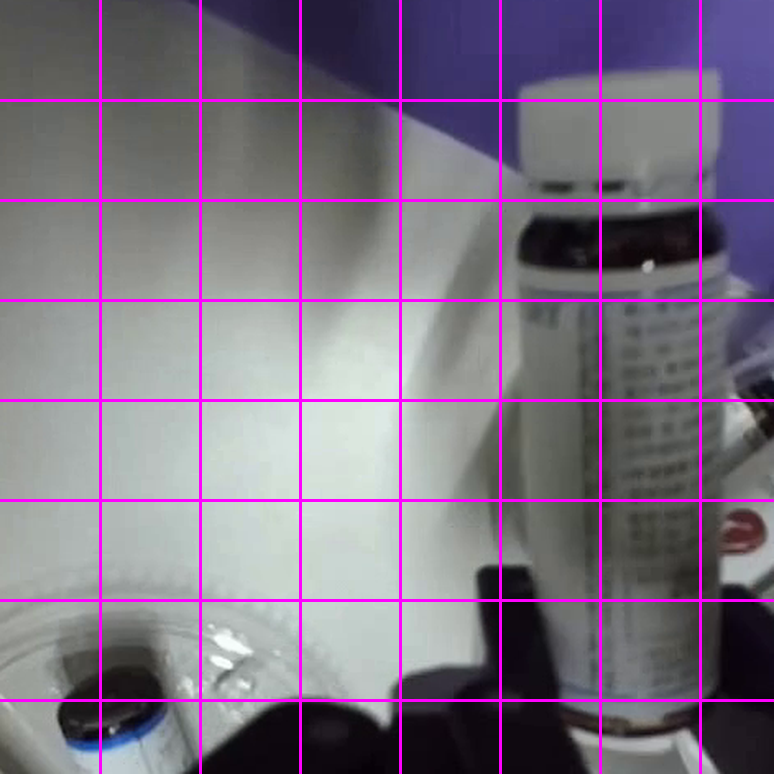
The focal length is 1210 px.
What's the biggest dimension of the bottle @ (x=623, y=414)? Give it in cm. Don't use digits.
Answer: Eight centimetres
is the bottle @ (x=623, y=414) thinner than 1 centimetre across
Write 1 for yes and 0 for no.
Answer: 0
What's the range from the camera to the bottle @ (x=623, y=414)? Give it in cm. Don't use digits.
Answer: Fifteen centimetres
